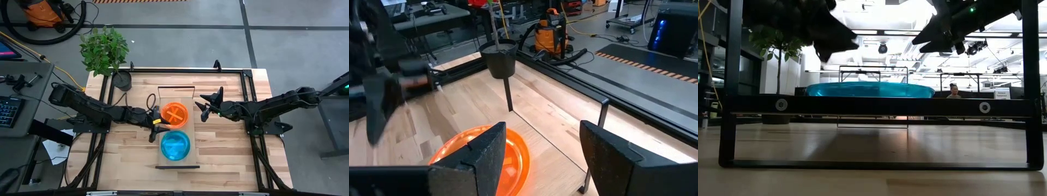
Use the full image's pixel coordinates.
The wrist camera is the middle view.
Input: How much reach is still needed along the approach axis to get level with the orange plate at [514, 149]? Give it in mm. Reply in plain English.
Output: In the pointing direction, the distance still to close between the jaws and the orange plate at [514, 149] is 144 millimeters.
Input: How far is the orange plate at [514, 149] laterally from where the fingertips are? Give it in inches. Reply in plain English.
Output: Relative to the jaws, the side-to-side position of the orange plate at [514, 149] is 1.2 inches to the left.
